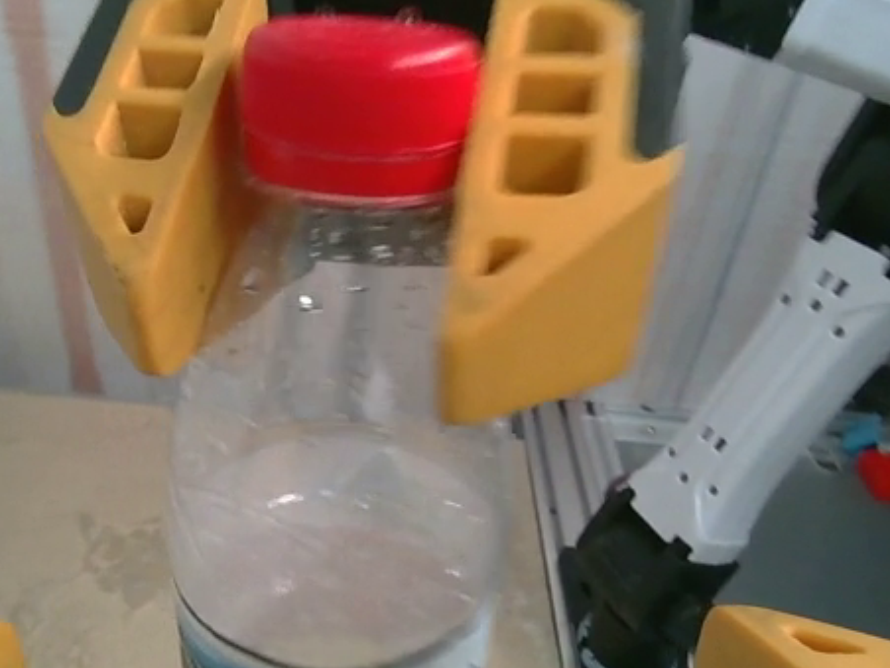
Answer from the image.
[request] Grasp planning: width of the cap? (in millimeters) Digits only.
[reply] 31
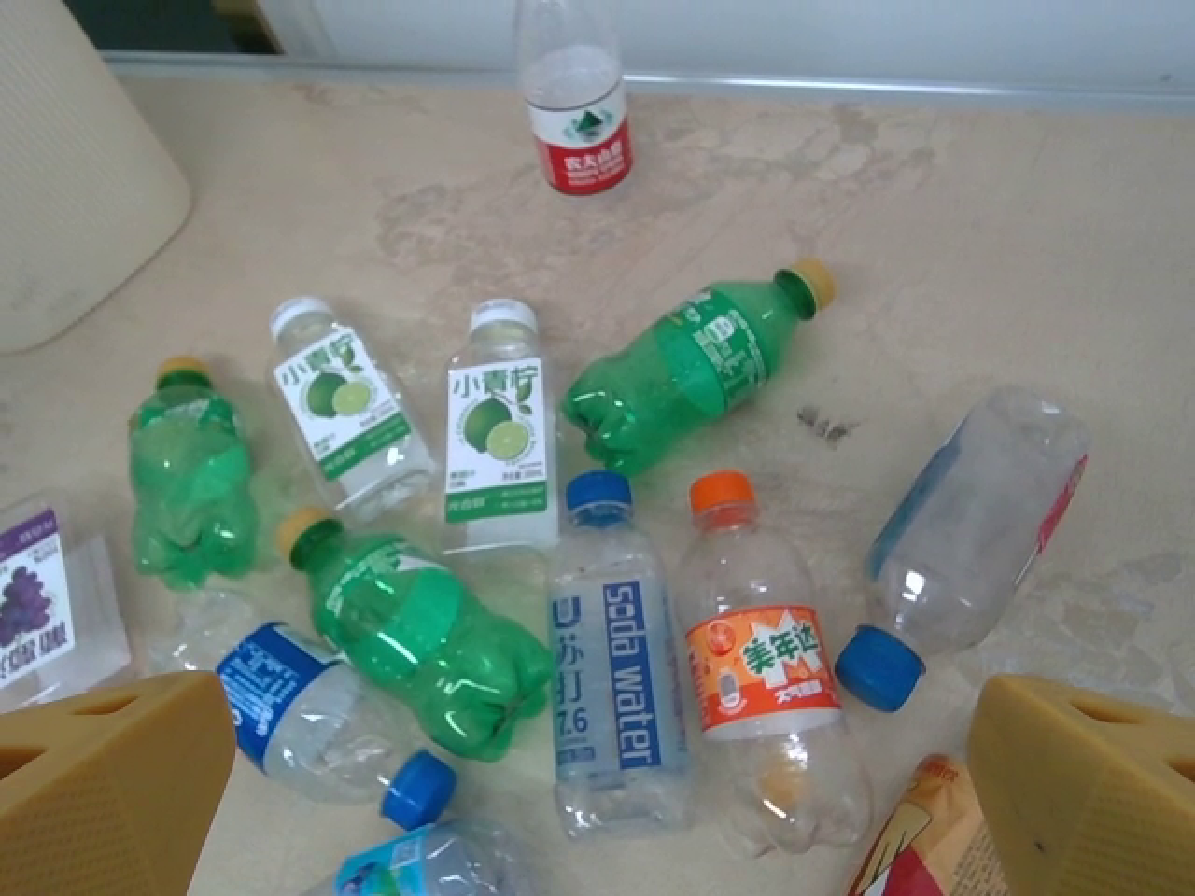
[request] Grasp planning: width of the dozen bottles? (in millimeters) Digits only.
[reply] 59
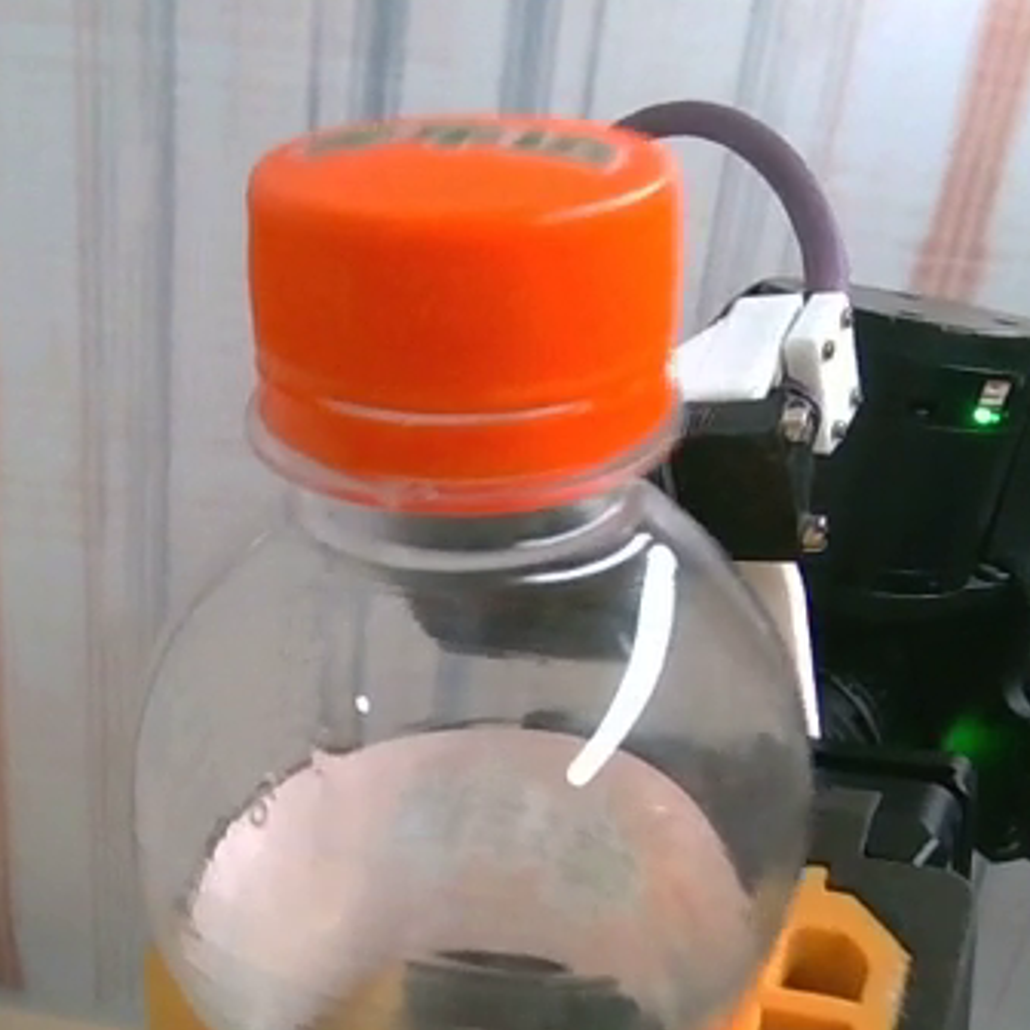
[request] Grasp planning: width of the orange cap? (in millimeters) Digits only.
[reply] 29
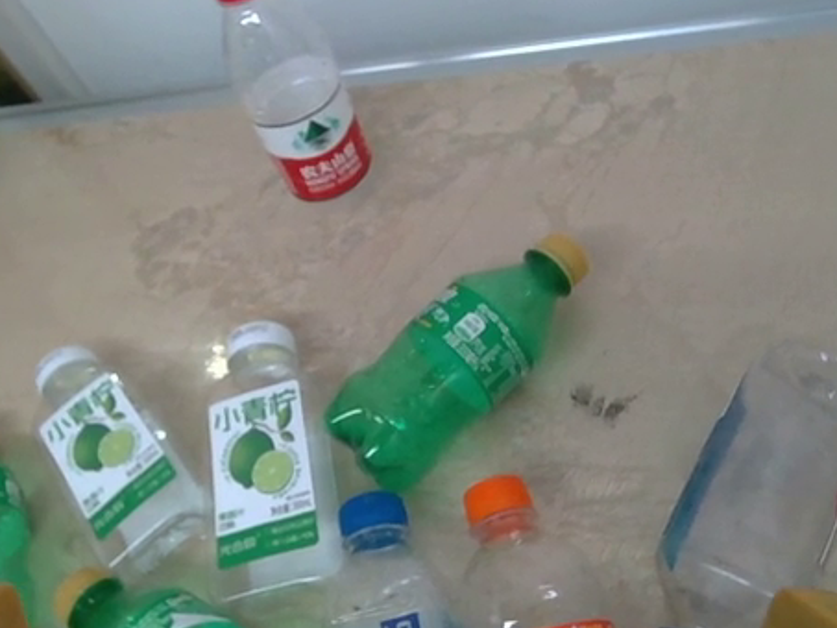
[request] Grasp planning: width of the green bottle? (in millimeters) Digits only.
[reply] 60
